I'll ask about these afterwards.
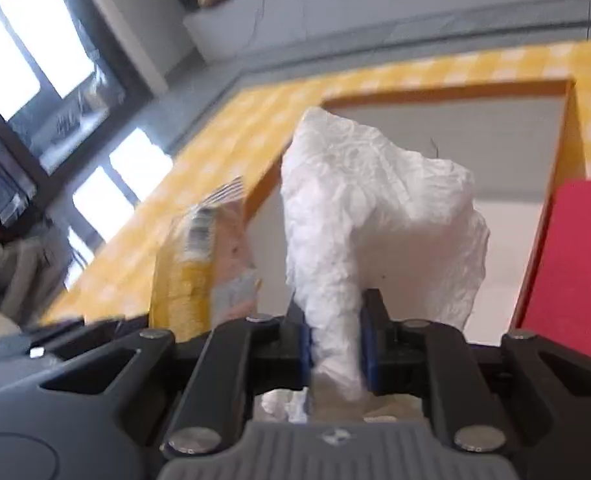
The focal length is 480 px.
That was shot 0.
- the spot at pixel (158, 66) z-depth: 2.67 meters
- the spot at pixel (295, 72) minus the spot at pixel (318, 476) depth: 1.88 meters
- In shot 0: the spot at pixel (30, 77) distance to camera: 2.93 meters
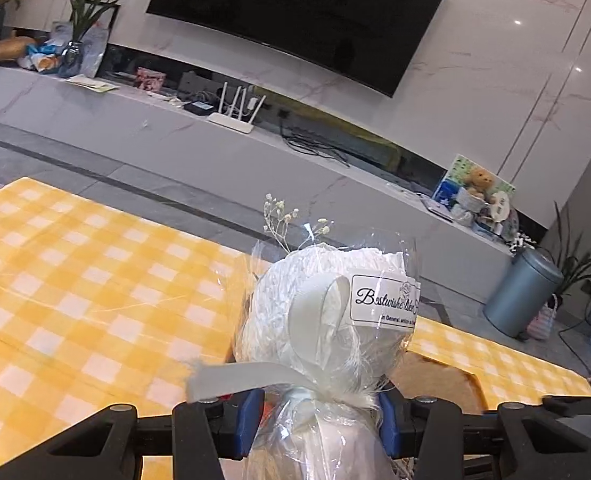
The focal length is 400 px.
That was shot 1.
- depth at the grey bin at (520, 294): 1.62 meters
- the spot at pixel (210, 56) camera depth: 1.73 meters
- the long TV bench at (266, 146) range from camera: 1.64 meters
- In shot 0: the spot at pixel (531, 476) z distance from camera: 0.05 meters
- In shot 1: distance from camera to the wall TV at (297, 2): 1.51 meters
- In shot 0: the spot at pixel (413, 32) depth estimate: 1.67 meters
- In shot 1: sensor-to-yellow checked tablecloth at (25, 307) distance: 0.33 meters
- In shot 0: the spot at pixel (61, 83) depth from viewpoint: 3.07 meters
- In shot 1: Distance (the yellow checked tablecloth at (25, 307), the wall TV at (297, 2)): 1.63 meters
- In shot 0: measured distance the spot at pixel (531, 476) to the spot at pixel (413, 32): 1.86 meters
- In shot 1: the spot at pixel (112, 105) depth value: 1.59 meters
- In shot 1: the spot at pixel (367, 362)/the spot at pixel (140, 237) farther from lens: the spot at pixel (140, 237)
